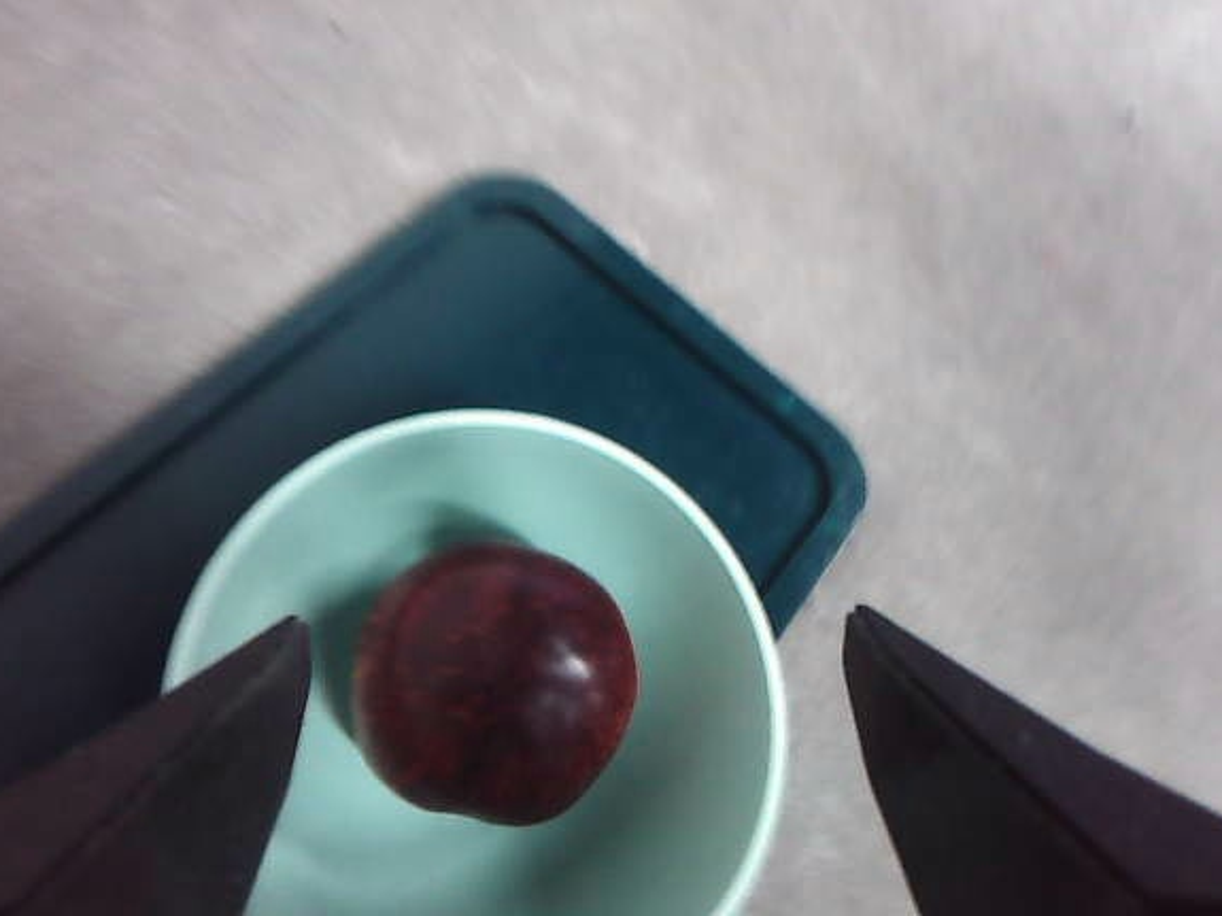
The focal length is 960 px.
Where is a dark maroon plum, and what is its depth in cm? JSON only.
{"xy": [498, 681], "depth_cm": 19.2}
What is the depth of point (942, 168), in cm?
37.4
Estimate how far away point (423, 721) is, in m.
0.193
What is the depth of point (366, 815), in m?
0.228
